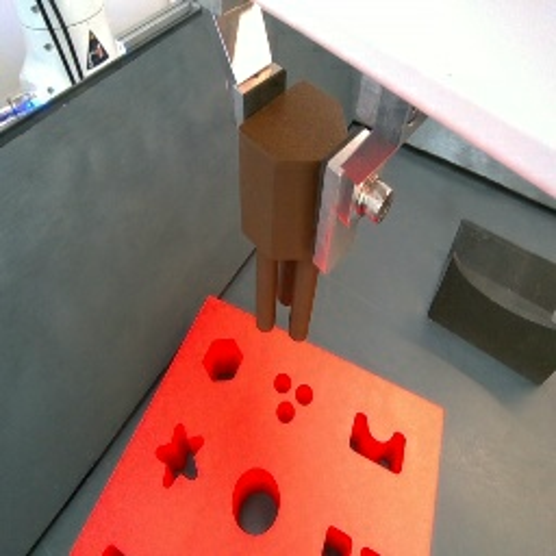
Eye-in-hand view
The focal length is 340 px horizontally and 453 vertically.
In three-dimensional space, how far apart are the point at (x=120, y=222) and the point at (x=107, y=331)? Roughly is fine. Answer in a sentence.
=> The direct distance between the point at (x=120, y=222) and the point at (x=107, y=331) works out to 8 centimetres.
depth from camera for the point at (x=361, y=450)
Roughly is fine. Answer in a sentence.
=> From the look of it, the point at (x=361, y=450) is 30 centimetres from the camera.
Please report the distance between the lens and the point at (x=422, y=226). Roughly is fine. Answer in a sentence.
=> The point at (x=422, y=226) sits 46 centimetres from the camera.
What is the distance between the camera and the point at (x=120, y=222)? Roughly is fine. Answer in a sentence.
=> The distance from the camera to the point at (x=120, y=222) is 34 centimetres.
